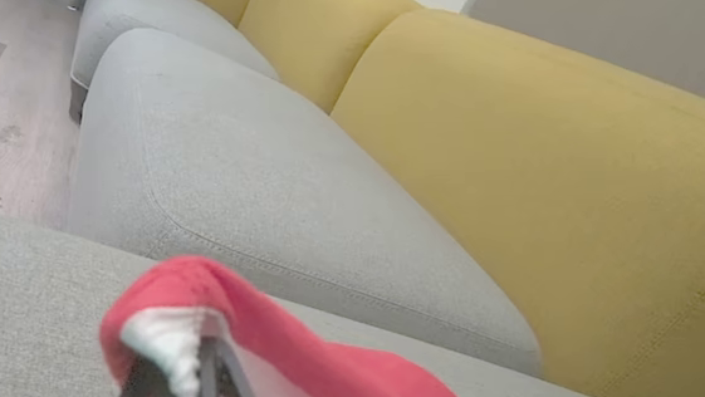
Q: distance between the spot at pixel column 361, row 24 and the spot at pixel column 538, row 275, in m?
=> 1.035
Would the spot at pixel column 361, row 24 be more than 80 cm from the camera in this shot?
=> yep
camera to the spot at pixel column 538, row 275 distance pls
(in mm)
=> 957
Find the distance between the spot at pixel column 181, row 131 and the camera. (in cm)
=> 79.6
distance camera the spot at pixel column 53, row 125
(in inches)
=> 61.9
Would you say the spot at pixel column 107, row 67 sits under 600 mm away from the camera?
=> nope
